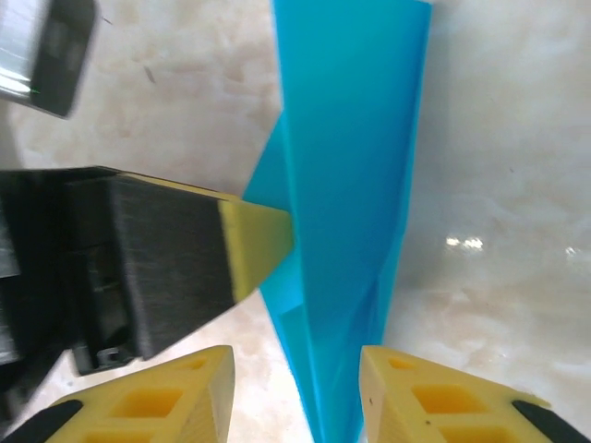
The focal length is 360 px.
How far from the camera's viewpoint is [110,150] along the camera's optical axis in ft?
0.742

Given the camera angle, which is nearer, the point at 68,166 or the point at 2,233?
the point at 2,233

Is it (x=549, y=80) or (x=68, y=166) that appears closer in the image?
(x=549, y=80)

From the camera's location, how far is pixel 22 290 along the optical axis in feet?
0.264

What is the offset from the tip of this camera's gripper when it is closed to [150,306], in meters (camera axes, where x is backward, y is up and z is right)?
(-0.009, 0.012, -0.042)

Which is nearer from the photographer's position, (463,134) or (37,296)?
(37,296)

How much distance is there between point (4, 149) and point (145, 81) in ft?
0.566

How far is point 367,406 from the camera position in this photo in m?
0.085

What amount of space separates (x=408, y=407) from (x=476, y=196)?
0.090m

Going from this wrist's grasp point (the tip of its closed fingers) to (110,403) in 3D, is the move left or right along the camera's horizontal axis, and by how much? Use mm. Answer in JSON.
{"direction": "left", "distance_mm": 34}

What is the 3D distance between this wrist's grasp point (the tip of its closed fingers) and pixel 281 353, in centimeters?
7.7

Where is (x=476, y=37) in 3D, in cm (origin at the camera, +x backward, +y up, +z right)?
(-12.8, 6.7, 6.5)

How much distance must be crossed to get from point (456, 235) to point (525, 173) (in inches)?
1.19

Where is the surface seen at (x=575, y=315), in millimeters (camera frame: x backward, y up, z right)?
(-114, -29, 89)

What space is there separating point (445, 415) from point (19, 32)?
0.407ft

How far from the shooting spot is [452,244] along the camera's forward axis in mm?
132

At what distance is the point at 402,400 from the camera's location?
64mm

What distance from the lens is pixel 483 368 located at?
4.99 inches

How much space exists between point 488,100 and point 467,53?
1.9 cm

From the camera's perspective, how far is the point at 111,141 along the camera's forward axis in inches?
8.88

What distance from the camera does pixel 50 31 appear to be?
3.59 inches

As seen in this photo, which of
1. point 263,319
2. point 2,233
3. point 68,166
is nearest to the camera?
point 2,233

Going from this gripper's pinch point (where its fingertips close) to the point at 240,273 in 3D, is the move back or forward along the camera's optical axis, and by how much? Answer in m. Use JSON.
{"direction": "forward", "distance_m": 0.018}

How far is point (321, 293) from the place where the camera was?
0.433ft

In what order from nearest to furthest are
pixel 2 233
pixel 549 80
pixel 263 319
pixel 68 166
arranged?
pixel 2 233
pixel 549 80
pixel 263 319
pixel 68 166

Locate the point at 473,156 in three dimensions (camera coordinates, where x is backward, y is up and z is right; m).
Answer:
(-0.129, 0.025, 0.063)

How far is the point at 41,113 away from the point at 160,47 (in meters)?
0.129
